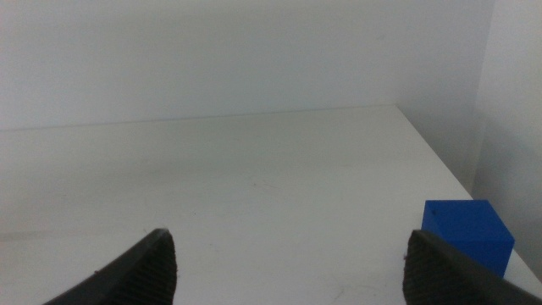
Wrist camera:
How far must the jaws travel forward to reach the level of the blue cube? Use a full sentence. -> Moving straight along its axis, the tool tip reaches the level of the blue cube after 6.4 inches.
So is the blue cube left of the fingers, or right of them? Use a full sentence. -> Relative to the gripper, the blue cube is on the right.
